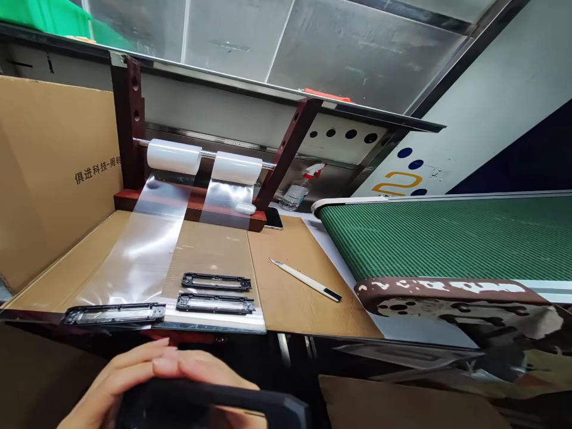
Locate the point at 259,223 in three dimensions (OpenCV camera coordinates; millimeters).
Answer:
(-72, 32, 508)

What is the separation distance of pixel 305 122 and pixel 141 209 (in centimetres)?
42.7

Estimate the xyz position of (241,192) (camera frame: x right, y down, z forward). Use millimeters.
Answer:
(-108, -72, 450)

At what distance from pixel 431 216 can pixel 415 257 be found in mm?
210

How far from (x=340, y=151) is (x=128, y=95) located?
0.625 meters

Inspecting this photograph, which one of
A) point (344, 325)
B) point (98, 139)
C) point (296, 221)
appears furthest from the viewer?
point (296, 221)

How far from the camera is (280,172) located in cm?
46.2

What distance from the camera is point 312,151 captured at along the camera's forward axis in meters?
0.677

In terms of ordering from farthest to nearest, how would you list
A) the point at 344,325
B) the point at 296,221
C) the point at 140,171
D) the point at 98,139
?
the point at 296,221, the point at 140,171, the point at 344,325, the point at 98,139

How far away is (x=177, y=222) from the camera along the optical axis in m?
0.370

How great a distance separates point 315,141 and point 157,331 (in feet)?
2.429

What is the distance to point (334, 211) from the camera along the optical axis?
0.592m

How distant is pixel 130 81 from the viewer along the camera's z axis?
0.264m

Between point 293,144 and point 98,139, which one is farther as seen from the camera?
point 293,144

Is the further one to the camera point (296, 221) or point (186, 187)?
point (296, 221)

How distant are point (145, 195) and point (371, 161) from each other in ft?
2.338

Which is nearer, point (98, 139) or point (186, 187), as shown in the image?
point (98, 139)

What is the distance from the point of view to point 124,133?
312mm

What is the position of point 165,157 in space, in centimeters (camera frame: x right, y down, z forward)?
(-26.4, -17.3, 35.6)

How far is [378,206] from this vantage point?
61.5cm

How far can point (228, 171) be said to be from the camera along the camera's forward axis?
419 millimetres

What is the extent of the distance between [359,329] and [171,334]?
1.017ft

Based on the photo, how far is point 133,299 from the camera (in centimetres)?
22.9
